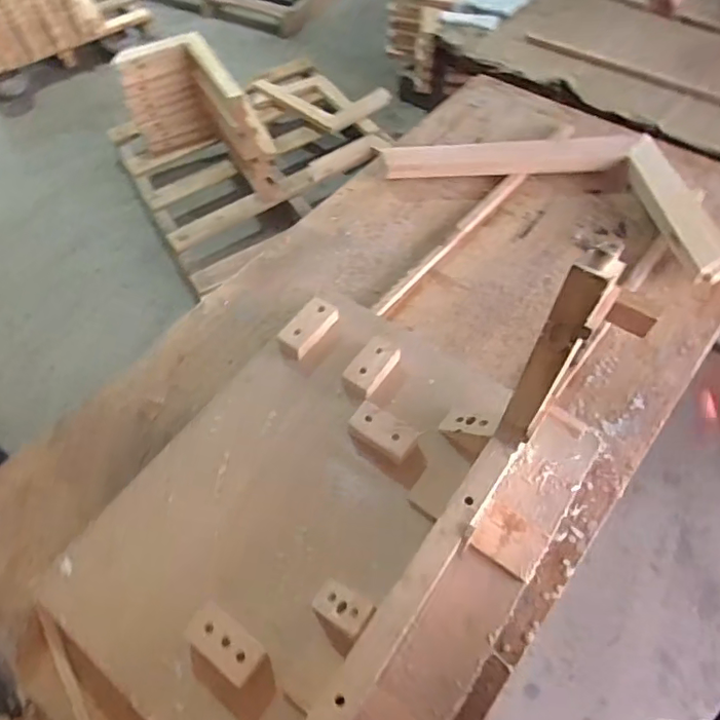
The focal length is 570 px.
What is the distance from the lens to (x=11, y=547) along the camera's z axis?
2.164 feet

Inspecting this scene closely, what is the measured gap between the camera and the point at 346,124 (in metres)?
2.37

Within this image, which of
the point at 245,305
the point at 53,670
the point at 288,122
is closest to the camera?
the point at 53,670

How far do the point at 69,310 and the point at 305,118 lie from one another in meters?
1.21

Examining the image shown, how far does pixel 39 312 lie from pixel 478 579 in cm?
189.5

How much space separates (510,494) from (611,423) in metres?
0.19

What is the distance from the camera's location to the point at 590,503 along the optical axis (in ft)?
2.29

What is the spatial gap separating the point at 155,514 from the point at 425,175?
70.4cm

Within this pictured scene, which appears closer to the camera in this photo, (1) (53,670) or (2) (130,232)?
(1) (53,670)

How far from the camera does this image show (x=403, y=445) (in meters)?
0.68

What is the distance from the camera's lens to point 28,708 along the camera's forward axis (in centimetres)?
57.6

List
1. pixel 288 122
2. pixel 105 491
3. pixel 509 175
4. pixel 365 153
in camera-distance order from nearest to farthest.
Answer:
pixel 105 491
pixel 509 175
pixel 365 153
pixel 288 122

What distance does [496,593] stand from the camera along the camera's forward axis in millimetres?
601

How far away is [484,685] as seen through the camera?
0.59 metres

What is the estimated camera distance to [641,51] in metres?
1.32

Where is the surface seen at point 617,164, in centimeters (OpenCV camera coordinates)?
(45.1, -34.3, 100.8)

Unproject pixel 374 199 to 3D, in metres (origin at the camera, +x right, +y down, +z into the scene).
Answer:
(0.024, -0.278, 0.979)

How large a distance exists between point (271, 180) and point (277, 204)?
10.2cm

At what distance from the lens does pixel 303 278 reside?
2.868 feet

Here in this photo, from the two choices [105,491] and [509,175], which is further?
[509,175]

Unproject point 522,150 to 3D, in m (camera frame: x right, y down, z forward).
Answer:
(0.289, -0.376, 1.019)

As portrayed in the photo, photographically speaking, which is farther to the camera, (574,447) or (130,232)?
(130,232)

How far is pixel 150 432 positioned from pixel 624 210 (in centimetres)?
83.7
